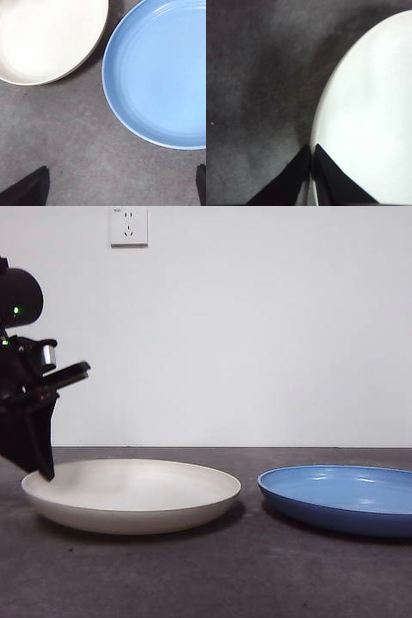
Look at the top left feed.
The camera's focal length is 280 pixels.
(1) How distant is the blue plate at (198,63) from the white plate at (41,19)? Report lengths in centimetres. A rough figure will do.
Solution: ~24 cm
(2) Quick sanity check: the blue plate at (198,63) more than 10 cm out from the camera? Return a boolean.
Solution: true
(3) How much distance separates the camera from the white plate at (41,19)? Report lengths in centimetres. A rough figure will do.
Solution: ~43 cm
(4) Tell me the distance from the viewpoint to the surface at (116,75). Report lengths in centimetres. A rough figure will do.
Solution: ~34 cm
(5) Which is at a greater distance from the camera, the surface at (177,4) or the surface at (161,184)?
Solution: the surface at (177,4)
